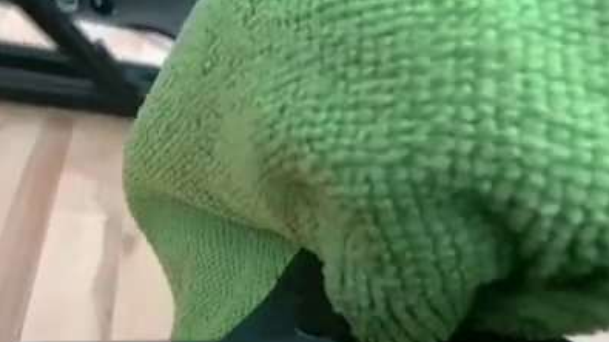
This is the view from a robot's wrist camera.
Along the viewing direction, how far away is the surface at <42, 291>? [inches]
Approximately 11.9 in
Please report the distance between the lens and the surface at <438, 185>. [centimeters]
Approximately 6.3 cm
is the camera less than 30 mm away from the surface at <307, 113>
No
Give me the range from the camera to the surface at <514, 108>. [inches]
Approximately 2.4 in
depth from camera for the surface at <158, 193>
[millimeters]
Approximately 114 mm
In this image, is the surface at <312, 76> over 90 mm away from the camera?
No
